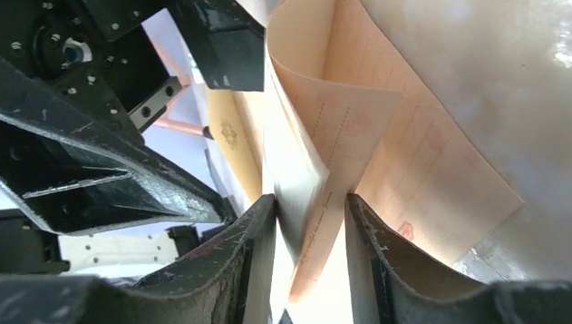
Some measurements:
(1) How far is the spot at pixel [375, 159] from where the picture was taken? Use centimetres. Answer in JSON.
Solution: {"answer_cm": 15.9}
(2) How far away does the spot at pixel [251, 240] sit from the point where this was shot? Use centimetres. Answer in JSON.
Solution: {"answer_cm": 9.9}
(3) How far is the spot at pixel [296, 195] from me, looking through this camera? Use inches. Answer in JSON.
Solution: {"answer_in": 4.9}
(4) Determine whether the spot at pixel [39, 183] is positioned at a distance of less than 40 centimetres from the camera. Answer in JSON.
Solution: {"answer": true}
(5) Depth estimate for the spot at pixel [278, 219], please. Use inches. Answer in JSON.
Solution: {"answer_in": 5.8}
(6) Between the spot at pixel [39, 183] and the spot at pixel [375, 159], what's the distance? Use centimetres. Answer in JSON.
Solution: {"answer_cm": 13.3}
